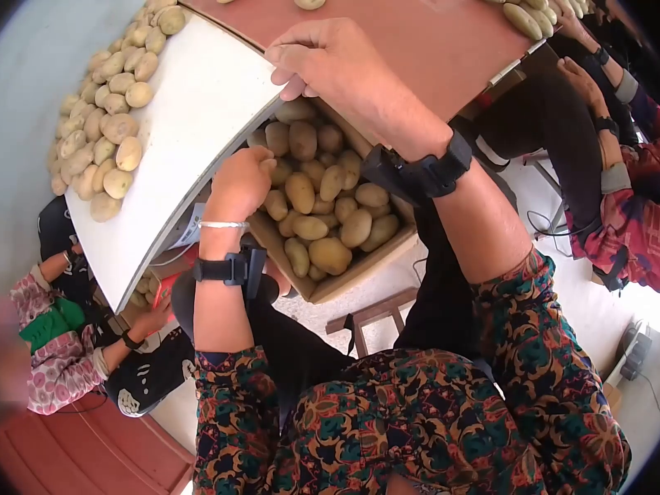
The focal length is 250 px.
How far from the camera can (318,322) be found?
76.4 cm

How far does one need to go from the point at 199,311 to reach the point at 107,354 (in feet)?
1.714

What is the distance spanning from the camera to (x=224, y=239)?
246 mm

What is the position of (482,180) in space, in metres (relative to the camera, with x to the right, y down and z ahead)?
(0.120, -0.052, 0.167)

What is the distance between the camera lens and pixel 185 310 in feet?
0.976

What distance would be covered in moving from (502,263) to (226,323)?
0.281m

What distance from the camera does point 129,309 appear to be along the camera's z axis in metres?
0.581

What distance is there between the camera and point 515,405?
14.0cm

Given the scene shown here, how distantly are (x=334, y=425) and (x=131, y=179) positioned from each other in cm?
48.6

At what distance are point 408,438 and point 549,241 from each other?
854 millimetres

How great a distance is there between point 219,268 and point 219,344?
0.086 metres

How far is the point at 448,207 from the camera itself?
192 mm

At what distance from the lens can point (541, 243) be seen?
25.09 inches

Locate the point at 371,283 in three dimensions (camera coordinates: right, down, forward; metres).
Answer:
(0.122, 0.106, 0.732)

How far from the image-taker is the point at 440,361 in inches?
9.61

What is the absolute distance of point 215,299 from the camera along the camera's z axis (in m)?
0.247

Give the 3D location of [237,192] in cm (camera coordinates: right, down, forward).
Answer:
(-10.1, -6.1, 26.1)
